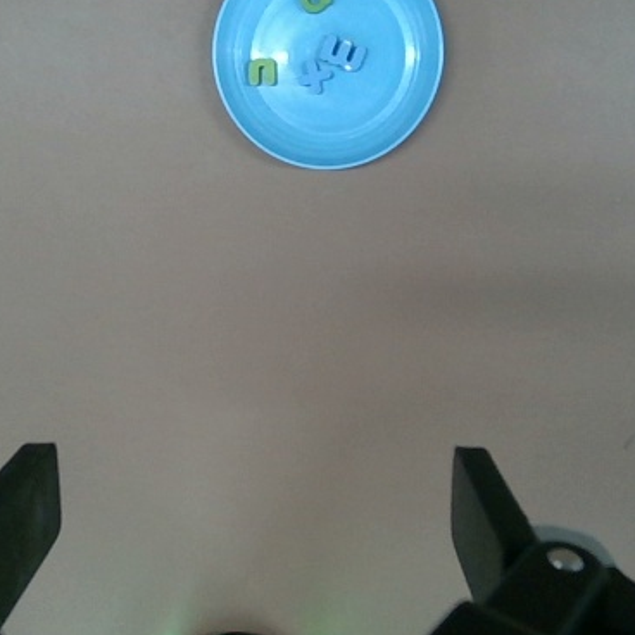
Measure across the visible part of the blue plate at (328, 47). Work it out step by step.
Actual span ≈ 20.0 cm
Opposite edges: (213, 51), (442, 51)
Span in the image = 442 - 213 = 229 px
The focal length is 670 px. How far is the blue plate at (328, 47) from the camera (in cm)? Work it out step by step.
Distance = focal length × actual span / span in the image = 670 × 20.0 / 229 = 58.5 cm
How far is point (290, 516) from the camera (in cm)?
69.3
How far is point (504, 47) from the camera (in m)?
0.598
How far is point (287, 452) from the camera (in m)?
0.679
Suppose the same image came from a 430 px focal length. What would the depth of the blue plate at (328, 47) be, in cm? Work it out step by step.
Distance = focal length × actual span / span in the image = 430 × 20.0 / 229 = 37.6 cm
